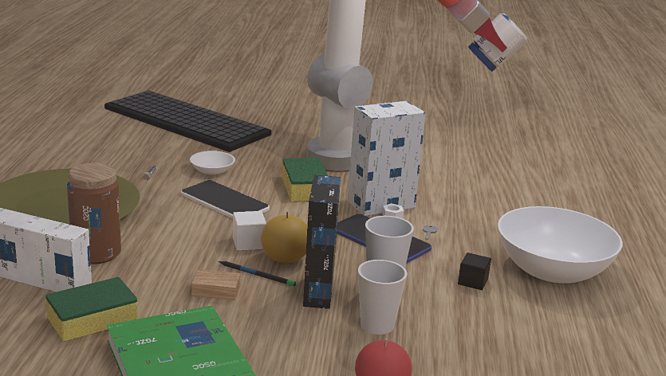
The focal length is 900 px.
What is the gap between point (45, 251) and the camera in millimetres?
1231

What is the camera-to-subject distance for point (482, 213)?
1576 millimetres

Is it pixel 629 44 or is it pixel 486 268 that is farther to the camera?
pixel 629 44

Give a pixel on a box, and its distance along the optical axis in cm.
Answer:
(385,156), 150.4 cm

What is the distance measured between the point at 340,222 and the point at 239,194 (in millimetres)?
197

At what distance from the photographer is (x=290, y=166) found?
161.3 cm

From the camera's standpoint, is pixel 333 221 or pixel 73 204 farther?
pixel 73 204

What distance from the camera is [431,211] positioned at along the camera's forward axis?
1569mm

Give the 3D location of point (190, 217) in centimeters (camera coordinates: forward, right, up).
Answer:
(148.9, -23.7, -5.0)

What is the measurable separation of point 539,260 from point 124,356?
23.75 inches

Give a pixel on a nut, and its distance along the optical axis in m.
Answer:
[393,210], 1.545 m

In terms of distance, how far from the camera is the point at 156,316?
1.17 metres

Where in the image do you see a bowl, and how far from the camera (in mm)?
[212, 162], 1694 mm

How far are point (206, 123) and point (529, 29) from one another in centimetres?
137.8

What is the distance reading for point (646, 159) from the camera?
73.30 inches

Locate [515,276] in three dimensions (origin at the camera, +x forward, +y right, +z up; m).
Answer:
(1.376, 0.280, -0.135)

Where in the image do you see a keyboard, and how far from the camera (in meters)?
[189,120], 1.859 meters

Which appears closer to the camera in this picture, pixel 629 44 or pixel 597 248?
pixel 597 248

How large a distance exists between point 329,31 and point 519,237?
51.3cm

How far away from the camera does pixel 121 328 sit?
1.14 m

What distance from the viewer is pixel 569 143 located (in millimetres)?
1920
